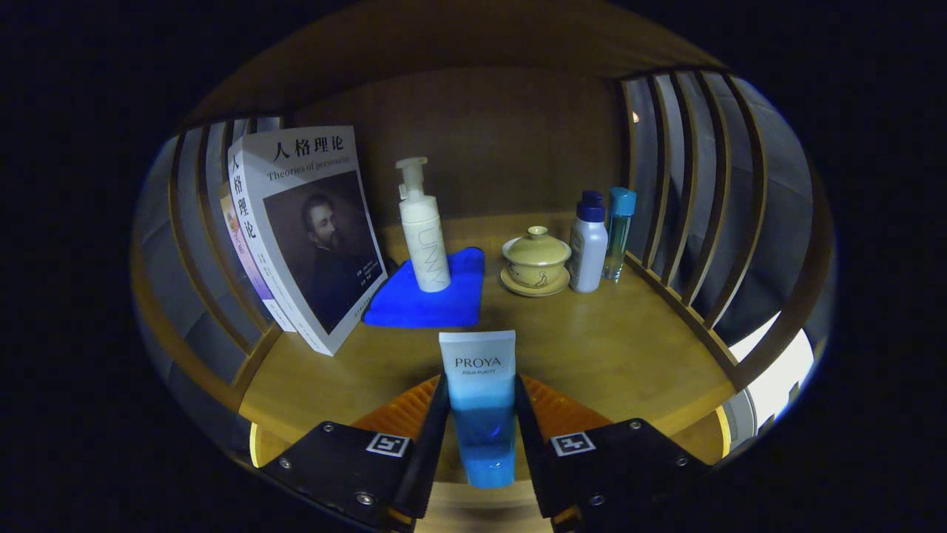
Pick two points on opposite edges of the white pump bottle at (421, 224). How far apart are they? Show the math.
Physical span ≈ 4.2 cm
Edges: (403, 228), (440, 221)
Span in the image = √((440 − 403)² + (228 − 221)²) = 38 px
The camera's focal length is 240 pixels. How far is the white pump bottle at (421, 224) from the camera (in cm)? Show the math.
Distance from the camera = focal length × physical span ÷ span in the image = 240 × 4.2 ÷ 38 = 26.5 cm
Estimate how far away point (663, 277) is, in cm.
26.1
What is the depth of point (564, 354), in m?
0.210
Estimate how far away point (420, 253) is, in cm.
27.2
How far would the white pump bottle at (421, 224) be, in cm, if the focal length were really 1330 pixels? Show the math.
Distance from the camera = focal length × physical span ÷ span in the image = 1330 × 4.2 ÷ 38 = 147.0 cm
